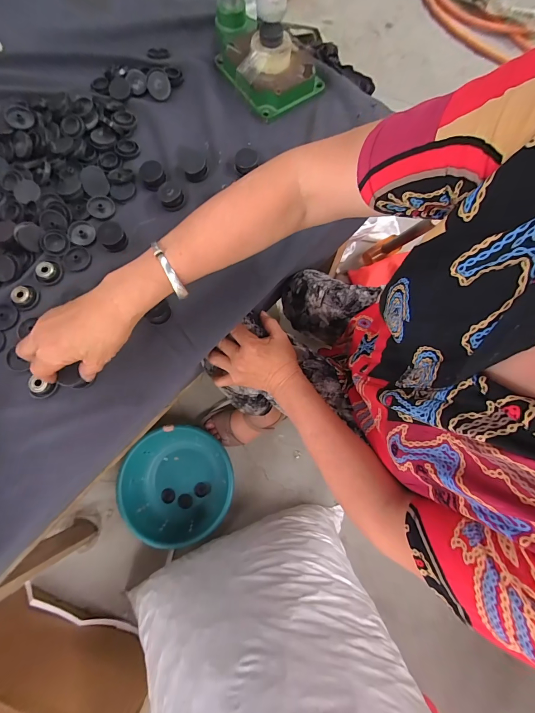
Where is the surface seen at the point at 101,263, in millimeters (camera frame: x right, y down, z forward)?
(-216, -122, 416)

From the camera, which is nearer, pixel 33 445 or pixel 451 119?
pixel 451 119

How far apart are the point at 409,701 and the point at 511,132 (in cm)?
61.4

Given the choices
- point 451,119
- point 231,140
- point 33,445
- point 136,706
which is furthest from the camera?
point 136,706

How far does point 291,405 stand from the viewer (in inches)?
16.94

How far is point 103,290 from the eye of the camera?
306mm

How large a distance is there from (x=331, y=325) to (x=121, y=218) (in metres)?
0.35

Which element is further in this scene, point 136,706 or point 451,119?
point 136,706

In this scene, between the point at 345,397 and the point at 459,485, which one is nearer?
the point at 459,485

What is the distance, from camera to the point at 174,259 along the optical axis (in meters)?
0.30

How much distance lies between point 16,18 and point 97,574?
1.29 metres

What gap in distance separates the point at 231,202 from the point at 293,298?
25.5 centimetres

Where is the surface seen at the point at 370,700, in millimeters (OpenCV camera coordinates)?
(126, 419, 389)

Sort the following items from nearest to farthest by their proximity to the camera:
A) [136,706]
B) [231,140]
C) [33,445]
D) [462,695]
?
[33,445] < [231,140] < [136,706] < [462,695]

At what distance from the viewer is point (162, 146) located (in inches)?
18.22

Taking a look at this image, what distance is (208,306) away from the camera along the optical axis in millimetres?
412

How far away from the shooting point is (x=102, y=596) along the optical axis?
0.77 metres

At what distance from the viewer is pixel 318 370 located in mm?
485

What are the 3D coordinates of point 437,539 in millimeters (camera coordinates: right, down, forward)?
(138, 148, 257)

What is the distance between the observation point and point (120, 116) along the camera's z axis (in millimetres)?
460

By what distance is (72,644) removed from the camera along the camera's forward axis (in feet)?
2.12

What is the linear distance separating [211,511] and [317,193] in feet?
2.38

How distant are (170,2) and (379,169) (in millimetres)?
574
